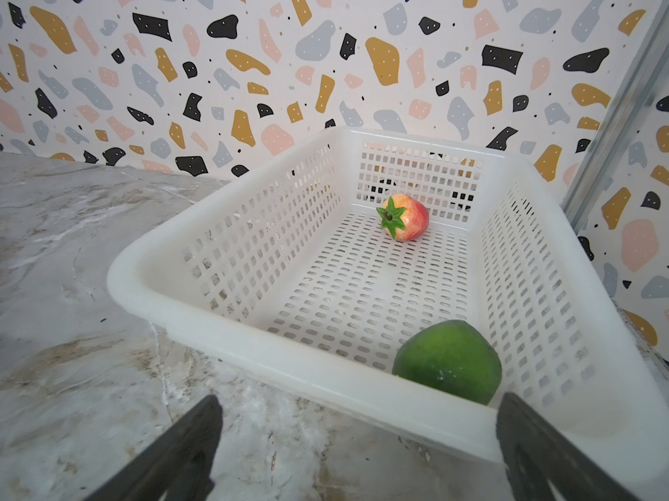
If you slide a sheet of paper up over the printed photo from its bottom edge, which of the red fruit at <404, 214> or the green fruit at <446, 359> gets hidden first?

the green fruit

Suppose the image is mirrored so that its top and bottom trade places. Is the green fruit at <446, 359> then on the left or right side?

right

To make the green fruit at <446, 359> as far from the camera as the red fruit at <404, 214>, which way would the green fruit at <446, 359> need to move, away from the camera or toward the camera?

away from the camera

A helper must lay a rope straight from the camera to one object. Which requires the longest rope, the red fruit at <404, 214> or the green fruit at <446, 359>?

the red fruit

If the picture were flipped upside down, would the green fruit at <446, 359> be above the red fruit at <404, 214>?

yes

